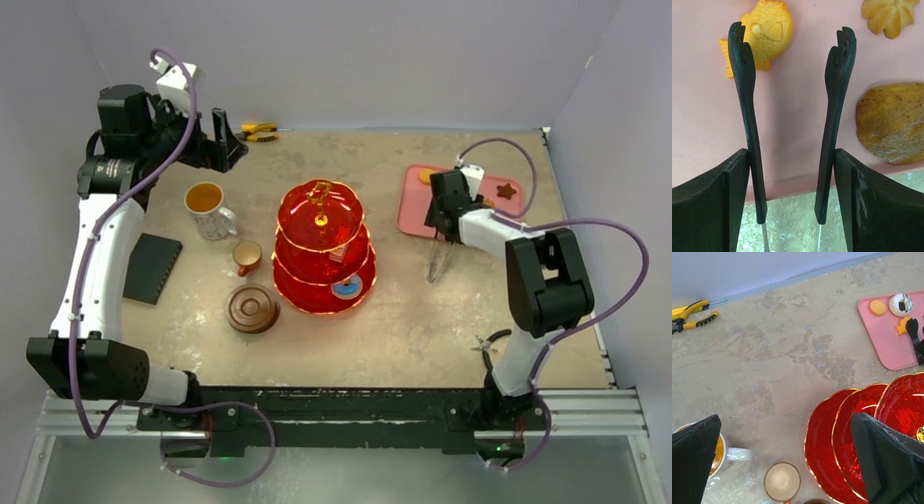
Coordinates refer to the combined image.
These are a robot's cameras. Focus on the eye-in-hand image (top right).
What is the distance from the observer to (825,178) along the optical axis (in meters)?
0.142

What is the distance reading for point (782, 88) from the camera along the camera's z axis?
6.83 inches

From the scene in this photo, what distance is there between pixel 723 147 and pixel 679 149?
34 millimetres

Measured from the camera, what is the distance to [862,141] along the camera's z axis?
175 mm

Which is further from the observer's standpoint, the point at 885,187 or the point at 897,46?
the point at 897,46

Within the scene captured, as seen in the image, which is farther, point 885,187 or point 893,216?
point 885,187

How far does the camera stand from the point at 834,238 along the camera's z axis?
0.619 feet

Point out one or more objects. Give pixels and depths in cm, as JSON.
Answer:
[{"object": "brown pastry", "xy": [916, 121], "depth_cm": 15.5}, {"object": "yellow fish pastry", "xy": [769, 29], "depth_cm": 15.8}, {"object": "flower cookie", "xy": [888, 13], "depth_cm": 16.9}]

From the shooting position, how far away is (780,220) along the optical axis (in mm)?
185

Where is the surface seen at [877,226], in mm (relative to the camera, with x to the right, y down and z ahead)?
(26, 33, 74)

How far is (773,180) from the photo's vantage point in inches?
7.05

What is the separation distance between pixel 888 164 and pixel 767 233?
0.114m

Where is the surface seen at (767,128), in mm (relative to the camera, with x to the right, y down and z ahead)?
(-23, 2, 176)

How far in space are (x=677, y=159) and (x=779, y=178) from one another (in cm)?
8.0

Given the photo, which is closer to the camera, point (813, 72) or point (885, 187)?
point (885, 187)

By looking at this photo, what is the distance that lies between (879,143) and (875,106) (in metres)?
0.026

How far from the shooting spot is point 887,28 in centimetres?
17.1

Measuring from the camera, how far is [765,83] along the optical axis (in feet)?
0.566
